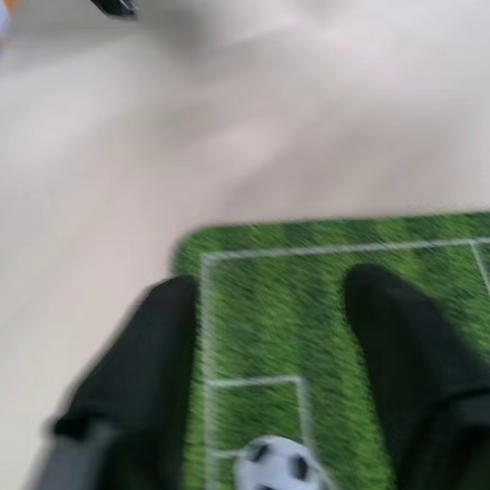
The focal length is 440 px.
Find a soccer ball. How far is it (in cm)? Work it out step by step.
Pixel: (277, 473)
Endpoints: (235, 477), (321, 477)
Apparent span = 321 - 235 = 86 px
Physical span ≈ 2.6 cm
Distance from the camera = focal length × physical span / apparent span = 440 × 2.6 / 86 = 13.3 cm
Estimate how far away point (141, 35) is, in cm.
23.6
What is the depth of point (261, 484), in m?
0.130
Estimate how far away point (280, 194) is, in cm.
18.9
